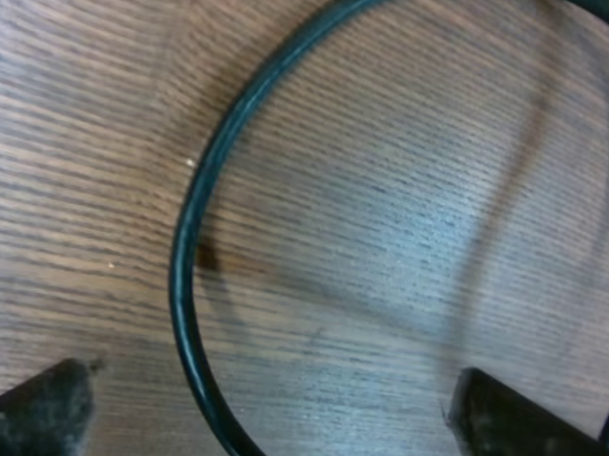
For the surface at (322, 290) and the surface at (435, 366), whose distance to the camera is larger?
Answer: Comparing the surface at (322, 290) with the surface at (435, 366), the object at greater depth is the surface at (435, 366).
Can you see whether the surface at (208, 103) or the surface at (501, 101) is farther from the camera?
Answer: Out of the surface at (208, 103) and the surface at (501, 101), the one further from the camera is the surface at (501, 101).
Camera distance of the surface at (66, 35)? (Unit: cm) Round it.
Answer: The surface at (66, 35) is at a depth of 9cm.
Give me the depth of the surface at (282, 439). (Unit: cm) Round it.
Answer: Measured from the camera, the surface at (282, 439) is 15cm away.
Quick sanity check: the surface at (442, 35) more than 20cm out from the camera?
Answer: no
